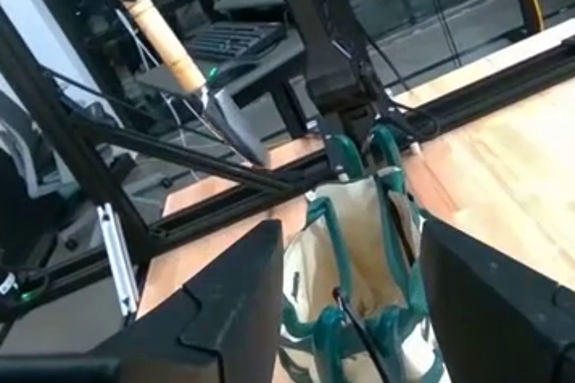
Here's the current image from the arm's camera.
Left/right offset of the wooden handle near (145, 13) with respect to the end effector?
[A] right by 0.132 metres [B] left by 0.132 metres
B
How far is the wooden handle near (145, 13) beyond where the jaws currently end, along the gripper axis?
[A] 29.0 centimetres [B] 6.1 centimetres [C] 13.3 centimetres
A
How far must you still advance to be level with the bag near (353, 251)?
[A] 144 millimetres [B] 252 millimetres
B
